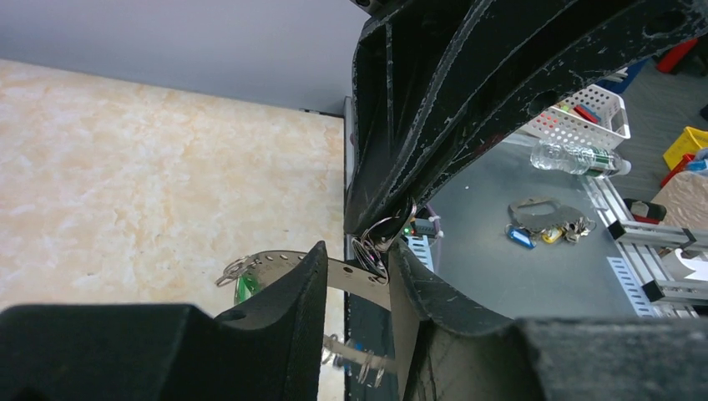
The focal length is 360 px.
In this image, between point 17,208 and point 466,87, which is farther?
point 17,208

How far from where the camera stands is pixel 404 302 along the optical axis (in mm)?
94

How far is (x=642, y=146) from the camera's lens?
104.71 inches

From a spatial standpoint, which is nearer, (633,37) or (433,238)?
(633,37)

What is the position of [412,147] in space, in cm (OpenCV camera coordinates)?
(1.7, -1.7, 11.8)

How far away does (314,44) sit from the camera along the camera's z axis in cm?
66.5

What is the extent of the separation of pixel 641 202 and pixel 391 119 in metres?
0.820

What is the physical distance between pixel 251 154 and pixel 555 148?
23.35 inches

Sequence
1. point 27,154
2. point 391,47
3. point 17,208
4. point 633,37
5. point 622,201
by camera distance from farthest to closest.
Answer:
point 622,201 → point 27,154 → point 17,208 → point 391,47 → point 633,37

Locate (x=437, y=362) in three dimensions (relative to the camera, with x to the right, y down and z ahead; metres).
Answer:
(0.013, 0.028, 0.062)

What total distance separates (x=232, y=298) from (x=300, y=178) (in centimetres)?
22.6

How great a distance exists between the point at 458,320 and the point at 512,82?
0.075m

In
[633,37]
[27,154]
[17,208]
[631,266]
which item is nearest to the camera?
[633,37]

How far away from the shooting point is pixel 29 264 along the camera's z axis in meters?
0.407

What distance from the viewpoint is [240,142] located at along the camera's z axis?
60.7cm

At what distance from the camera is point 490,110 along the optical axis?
113 mm

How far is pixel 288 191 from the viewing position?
0.565m

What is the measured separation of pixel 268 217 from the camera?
52.4 cm

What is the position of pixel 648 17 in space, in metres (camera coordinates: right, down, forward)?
(0.071, -0.045, 0.088)

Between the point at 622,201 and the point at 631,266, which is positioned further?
the point at 622,201

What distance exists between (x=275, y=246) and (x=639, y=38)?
461mm

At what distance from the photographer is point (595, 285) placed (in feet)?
1.923

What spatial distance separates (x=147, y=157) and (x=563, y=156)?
76.5 cm
